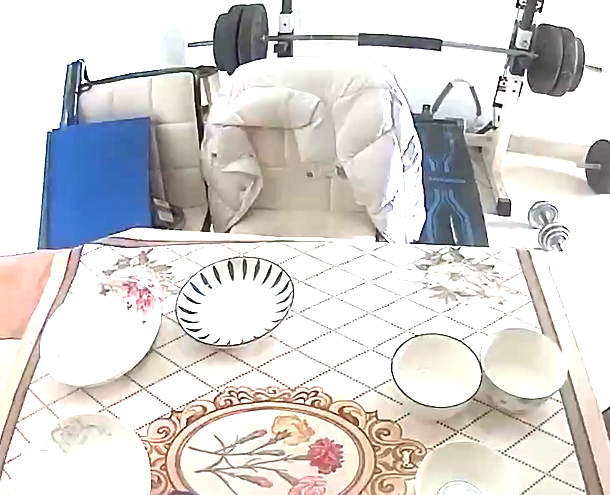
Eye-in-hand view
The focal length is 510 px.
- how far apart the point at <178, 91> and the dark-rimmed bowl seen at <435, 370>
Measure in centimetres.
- 109.1 cm
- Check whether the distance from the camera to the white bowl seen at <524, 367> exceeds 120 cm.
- Nope
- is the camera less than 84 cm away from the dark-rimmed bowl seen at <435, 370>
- Yep
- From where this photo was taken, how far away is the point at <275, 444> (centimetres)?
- 60.1 cm
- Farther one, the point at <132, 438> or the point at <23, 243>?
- The point at <23, 243>
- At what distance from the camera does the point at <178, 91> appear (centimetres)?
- 137.2 cm
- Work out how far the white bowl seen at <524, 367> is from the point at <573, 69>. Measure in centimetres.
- 166.4 cm
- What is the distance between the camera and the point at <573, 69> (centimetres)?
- 178.7 cm
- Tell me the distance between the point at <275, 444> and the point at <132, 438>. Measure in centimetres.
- 18.6 cm
